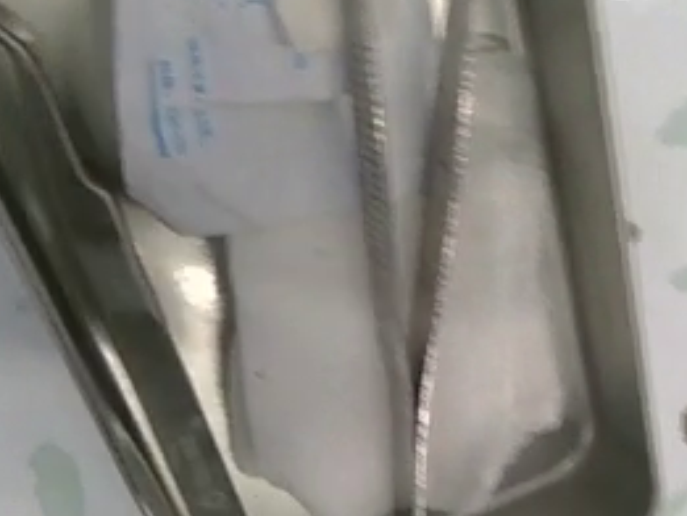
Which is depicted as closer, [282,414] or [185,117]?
[185,117]

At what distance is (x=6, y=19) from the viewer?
0.16 m

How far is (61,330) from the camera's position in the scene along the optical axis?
0.578ft

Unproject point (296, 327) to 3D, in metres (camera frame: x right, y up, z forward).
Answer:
(-0.007, -0.012, 0.172)

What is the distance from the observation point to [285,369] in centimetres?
17.4

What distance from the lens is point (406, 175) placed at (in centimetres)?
16.5

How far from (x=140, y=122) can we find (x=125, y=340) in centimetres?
4.3

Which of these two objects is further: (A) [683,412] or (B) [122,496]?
(A) [683,412]

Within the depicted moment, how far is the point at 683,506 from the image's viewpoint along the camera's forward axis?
23.5 centimetres

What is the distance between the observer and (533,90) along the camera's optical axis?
7.10 inches

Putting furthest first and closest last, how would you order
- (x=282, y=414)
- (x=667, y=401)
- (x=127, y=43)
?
(x=667, y=401), (x=282, y=414), (x=127, y=43)

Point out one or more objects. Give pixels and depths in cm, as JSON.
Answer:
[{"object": "tray", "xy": [593, 211], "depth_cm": 18.6}]

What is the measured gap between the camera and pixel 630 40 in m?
0.18

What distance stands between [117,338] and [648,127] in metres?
0.10

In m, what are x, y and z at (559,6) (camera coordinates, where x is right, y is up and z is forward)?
(0.036, 0.042, 0.174)

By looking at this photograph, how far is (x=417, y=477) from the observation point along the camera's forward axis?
0.600ft

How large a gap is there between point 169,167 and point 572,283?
0.08 m
